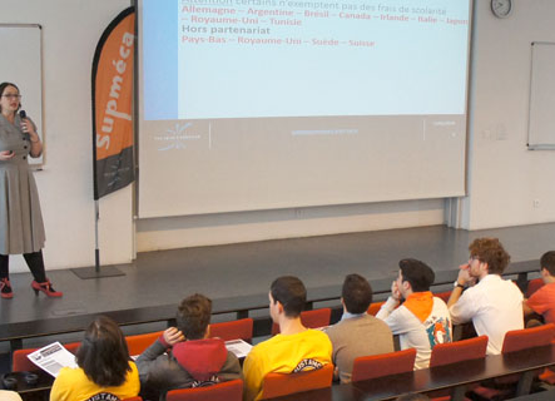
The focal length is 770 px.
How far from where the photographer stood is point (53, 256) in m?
7.23

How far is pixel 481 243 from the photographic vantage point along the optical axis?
461 centimetres

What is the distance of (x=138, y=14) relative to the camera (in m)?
7.45

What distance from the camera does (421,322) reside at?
4.10 m

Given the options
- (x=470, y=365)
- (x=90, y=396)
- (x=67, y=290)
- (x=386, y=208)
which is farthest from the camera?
(x=386, y=208)

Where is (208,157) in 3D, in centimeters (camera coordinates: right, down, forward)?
(-73, -45, 813)

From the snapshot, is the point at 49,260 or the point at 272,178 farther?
the point at 272,178

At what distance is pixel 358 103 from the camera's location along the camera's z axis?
8.99 metres

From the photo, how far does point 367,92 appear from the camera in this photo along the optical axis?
9.02m

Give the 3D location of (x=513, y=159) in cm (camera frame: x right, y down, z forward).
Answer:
(304, -52, 1021)

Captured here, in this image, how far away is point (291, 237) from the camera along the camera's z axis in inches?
354

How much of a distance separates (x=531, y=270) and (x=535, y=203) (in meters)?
4.31

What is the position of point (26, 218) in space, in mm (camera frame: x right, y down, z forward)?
(-1997, 143, 6063)

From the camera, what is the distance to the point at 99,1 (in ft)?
23.4

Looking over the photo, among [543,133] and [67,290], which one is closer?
[67,290]

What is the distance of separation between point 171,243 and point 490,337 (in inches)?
179

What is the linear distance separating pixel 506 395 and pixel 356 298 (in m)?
1.05

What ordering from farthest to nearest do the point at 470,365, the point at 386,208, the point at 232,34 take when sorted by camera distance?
the point at 386,208 > the point at 232,34 > the point at 470,365

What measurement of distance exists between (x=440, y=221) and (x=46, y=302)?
18.6ft

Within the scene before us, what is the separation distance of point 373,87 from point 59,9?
3732mm

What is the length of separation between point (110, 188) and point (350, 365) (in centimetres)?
408

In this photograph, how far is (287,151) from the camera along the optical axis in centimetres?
862

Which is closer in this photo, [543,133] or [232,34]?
[232,34]
